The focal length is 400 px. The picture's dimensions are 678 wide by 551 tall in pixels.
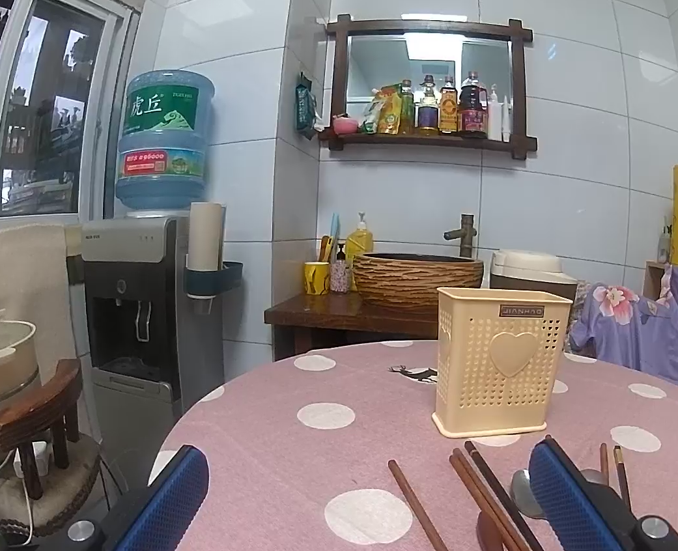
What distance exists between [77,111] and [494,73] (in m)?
1.424

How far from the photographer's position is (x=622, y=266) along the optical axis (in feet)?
4.059

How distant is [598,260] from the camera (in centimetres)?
126.4

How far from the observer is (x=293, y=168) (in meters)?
1.235

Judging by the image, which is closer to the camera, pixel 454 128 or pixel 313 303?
pixel 313 303

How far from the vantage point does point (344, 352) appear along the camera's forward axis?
0.706 metres

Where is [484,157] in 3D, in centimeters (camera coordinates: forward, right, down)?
(133.6, 51.4, -43.8)

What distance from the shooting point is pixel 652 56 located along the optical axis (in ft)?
3.576

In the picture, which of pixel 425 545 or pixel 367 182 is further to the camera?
pixel 367 182

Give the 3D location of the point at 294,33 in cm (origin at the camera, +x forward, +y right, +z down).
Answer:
(111.0, -15.5, -78.3)

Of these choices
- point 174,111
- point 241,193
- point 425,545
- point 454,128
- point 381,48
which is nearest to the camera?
point 425,545

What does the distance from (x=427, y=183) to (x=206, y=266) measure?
83.9 cm

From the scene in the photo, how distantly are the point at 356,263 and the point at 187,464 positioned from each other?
1.051 m

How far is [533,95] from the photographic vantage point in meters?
1.262

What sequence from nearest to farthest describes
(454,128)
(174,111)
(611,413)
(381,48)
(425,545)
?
1. (425,545)
2. (611,413)
3. (174,111)
4. (454,128)
5. (381,48)

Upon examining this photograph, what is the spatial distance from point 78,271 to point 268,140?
25.59 inches

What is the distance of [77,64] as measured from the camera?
90.1 cm

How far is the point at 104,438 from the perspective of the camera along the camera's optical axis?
3.307 feet

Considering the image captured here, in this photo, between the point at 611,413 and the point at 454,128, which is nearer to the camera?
the point at 611,413

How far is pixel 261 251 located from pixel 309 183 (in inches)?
15.17

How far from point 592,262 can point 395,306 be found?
823 millimetres

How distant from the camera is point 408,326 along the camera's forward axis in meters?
0.981

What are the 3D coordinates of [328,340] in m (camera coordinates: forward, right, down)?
(1.141, -0.031, 0.186)
